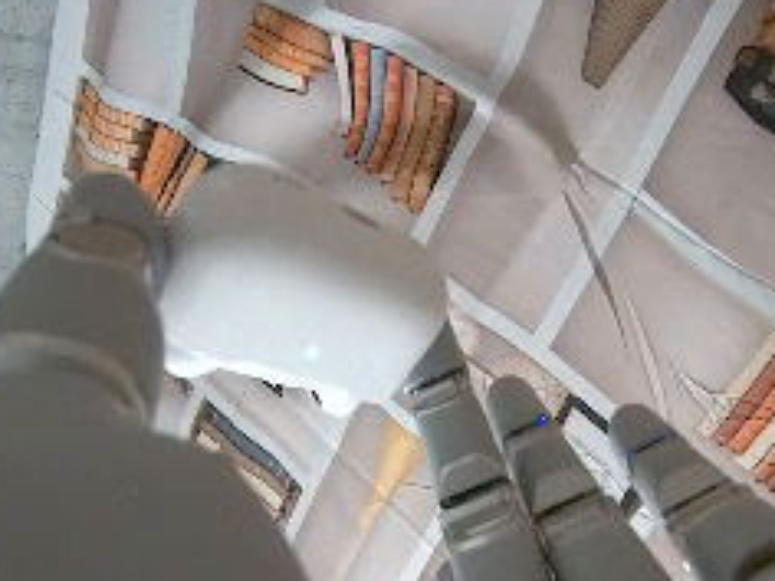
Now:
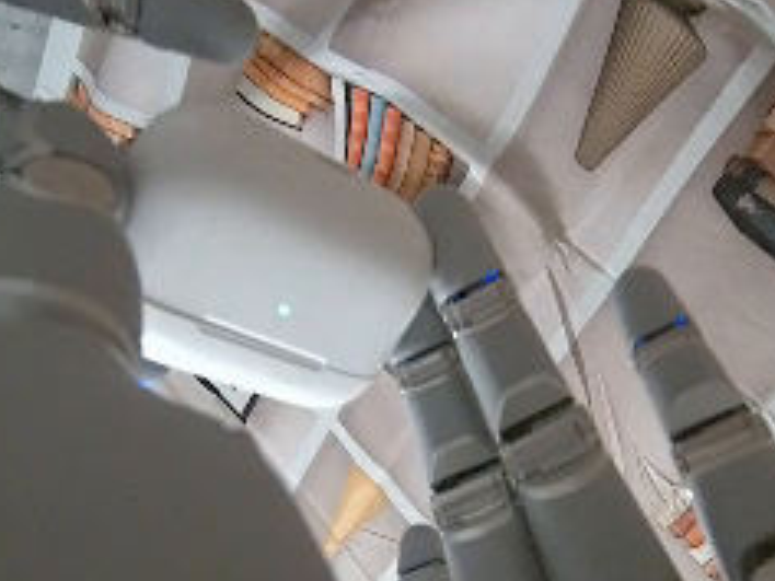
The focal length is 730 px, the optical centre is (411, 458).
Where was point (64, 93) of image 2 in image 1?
[73, 94]
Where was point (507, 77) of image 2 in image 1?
[505, 6]
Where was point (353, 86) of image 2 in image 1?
[352, 41]
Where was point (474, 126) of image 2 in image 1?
[477, 62]
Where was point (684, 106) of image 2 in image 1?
[687, 5]
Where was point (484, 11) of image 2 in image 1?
out of view
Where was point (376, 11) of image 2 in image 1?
out of view
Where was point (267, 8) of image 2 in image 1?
out of view
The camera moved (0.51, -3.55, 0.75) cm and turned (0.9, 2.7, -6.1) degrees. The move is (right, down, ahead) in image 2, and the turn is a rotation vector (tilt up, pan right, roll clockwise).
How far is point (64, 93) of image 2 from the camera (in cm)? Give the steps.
In image 1: (73, 94)
Lens distortion: small, but non-square pixels can throw off triangulation
Estimated depth ≈ 87.8 cm
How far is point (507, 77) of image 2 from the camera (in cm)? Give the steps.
In image 1: (505, 6)
Lens distortion: small, but non-square pixels can throw off triangulation
Estimated depth ≈ 62.5 cm
